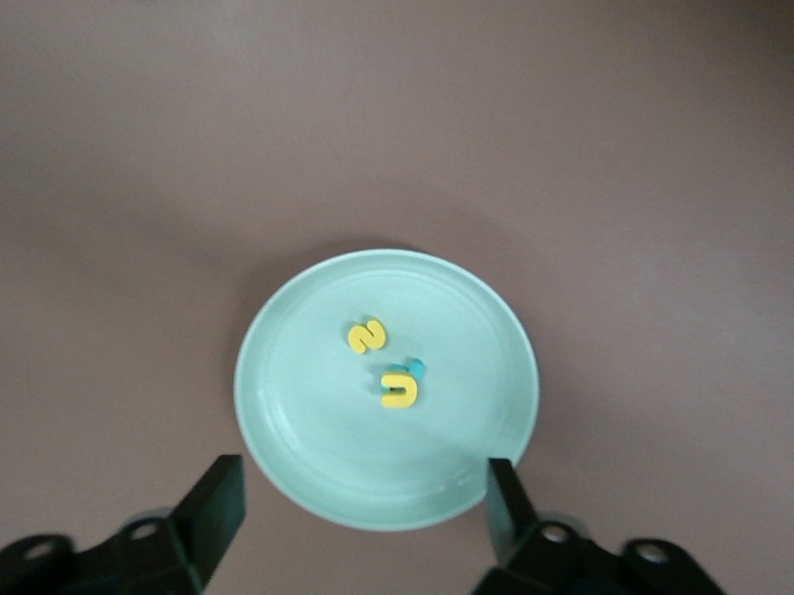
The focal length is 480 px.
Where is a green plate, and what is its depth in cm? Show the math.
Pixel: (310, 458)
Edges: (283, 491), (488, 286)
Size in the image = √((488 − 283)² + (491 − 286)²) = 290 px
Physical size ≈ 20.0 cm
Depth = focal length × physical size ÷ size in the image = 480 × 20.0 ÷ 290 = 33.1 cm
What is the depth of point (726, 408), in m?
0.345
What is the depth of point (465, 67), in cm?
29.7
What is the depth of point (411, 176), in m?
0.312
